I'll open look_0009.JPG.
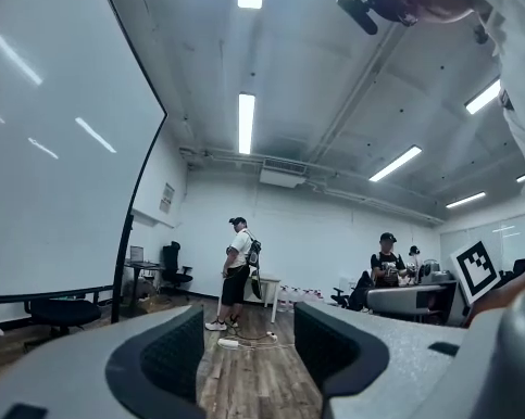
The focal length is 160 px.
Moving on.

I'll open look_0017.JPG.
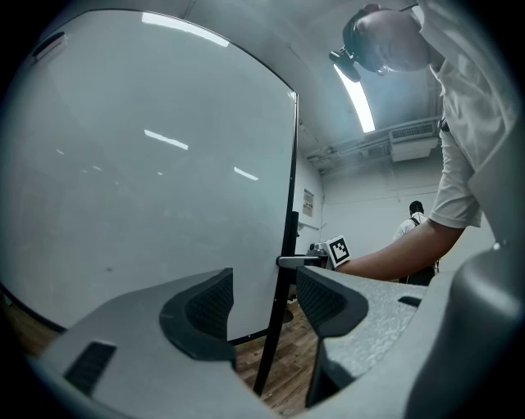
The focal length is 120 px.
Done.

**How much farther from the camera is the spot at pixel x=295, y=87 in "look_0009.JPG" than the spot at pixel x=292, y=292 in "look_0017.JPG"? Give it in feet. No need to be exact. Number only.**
1

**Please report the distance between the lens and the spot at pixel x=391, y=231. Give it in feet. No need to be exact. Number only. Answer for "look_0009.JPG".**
15

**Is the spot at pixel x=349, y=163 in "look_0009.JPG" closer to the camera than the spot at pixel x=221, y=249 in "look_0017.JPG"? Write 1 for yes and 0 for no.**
0

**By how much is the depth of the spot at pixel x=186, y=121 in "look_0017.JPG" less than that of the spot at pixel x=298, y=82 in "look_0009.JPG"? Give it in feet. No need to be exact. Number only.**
7

